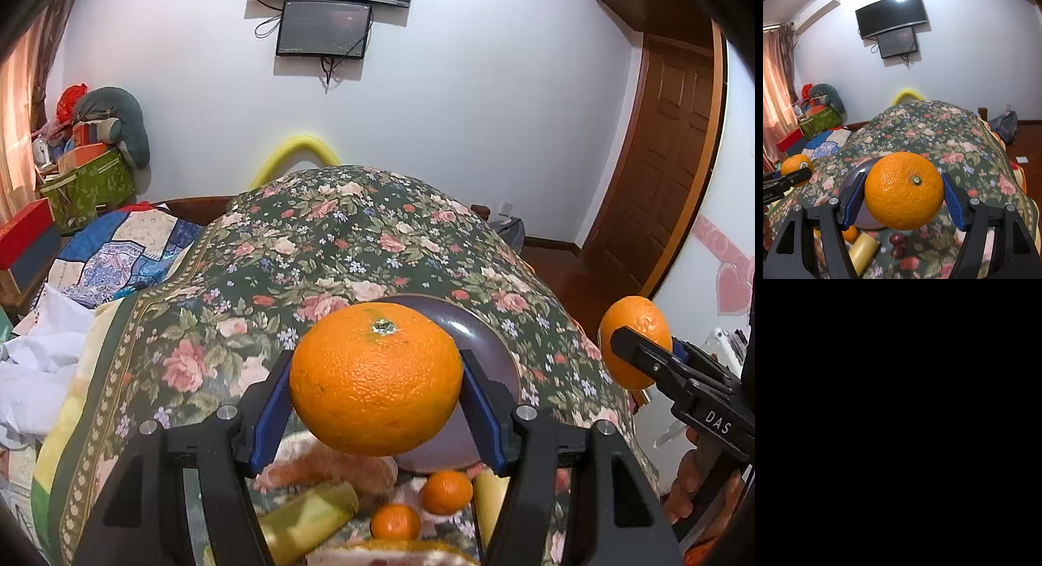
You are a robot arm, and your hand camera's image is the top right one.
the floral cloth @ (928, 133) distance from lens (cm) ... 47.3
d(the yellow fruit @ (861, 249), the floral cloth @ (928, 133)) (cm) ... 41.2
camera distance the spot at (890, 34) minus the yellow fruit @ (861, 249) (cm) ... 88.6
